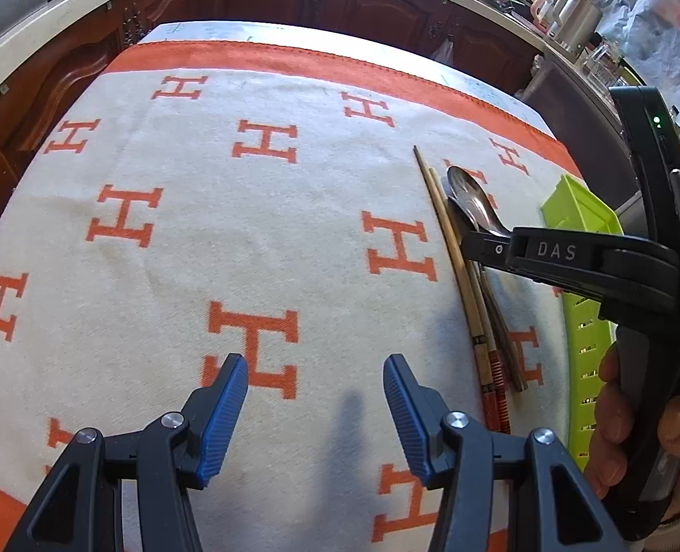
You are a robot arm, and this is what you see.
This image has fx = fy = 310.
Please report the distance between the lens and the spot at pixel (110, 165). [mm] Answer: 164
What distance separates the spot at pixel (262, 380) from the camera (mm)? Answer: 138
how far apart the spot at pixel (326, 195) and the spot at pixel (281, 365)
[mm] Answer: 110
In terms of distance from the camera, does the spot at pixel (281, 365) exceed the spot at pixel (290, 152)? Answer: No.
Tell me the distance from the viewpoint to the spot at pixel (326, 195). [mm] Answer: 196
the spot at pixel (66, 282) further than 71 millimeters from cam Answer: Yes.
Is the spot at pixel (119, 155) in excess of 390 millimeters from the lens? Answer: No.
